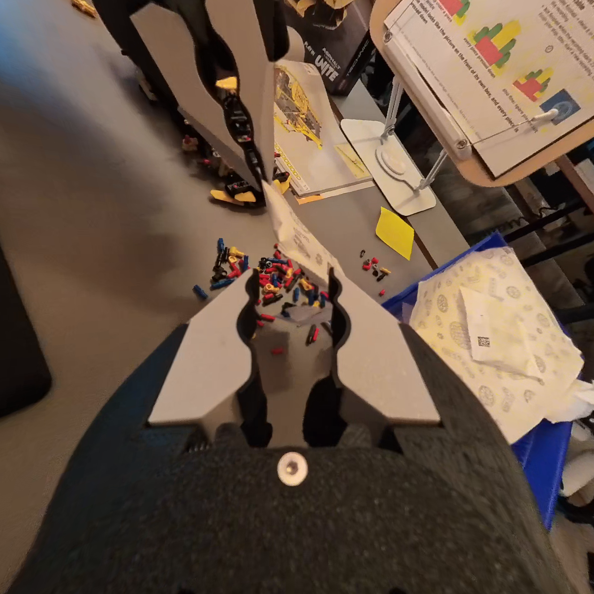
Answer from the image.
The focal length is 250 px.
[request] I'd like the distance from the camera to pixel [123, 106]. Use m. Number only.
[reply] 0.277
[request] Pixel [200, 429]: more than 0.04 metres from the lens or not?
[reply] Yes
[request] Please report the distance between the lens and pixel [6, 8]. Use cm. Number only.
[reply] 25.5
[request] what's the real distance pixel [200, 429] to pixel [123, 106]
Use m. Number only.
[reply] 0.366
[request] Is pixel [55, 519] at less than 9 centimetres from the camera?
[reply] Yes
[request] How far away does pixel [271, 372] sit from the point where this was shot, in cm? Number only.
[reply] 24.4
